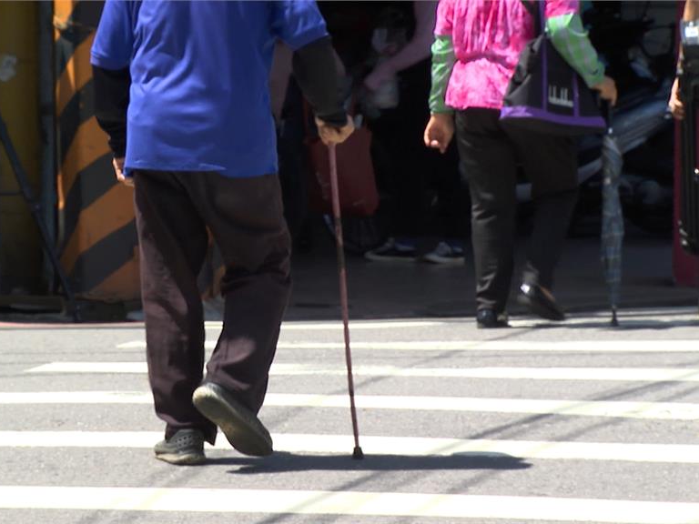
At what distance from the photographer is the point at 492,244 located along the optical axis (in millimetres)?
17506

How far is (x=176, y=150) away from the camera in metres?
11.1

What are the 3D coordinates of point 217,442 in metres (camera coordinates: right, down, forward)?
(-0.45, 0.62, 12.24)

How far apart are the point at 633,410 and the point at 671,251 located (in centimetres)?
1322

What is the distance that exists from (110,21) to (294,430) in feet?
6.20

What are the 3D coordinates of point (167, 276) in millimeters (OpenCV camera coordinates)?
(-584, 45, 11426)

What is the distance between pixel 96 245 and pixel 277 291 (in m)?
9.13

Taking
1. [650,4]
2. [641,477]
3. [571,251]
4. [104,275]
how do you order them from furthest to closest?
[650,4] > [571,251] > [104,275] > [641,477]

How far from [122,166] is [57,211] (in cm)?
972

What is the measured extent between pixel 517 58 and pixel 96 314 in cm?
400

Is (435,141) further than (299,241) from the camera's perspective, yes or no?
No

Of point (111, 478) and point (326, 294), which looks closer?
point (111, 478)

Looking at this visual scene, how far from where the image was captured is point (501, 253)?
17.5 m

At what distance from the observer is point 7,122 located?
21360mm

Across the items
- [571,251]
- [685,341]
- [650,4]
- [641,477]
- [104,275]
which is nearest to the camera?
[641,477]

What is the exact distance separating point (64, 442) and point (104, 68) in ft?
4.80

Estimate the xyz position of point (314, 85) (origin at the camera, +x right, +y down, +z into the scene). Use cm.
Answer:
(-11, -56, 1117)

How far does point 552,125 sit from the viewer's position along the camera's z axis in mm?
16899

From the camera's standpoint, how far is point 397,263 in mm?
26113

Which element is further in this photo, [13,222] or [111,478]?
[13,222]

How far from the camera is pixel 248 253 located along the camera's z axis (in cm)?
1135

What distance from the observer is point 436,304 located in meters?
21.1

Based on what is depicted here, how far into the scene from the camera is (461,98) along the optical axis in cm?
1725
